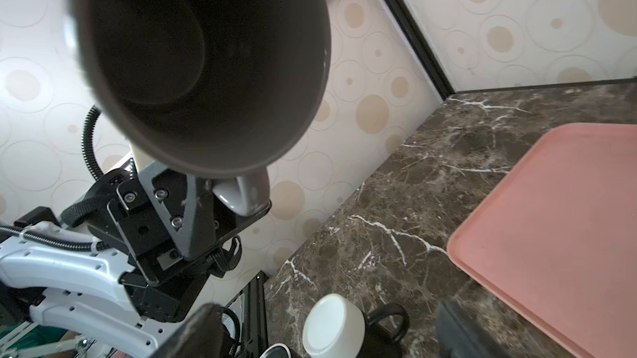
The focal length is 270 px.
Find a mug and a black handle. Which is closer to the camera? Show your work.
Mug: pixel (345, 340), depth ≈ 29.8 cm
Black handle: pixel (391, 309), depth ≈ 32.8 cm
Compare the depths: 29.8 < 32.8
Closer to the camera: mug
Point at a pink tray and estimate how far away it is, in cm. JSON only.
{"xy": [586, 240], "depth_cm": 29.1}
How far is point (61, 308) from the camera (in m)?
0.335
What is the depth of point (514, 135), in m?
0.479
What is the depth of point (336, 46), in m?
0.719
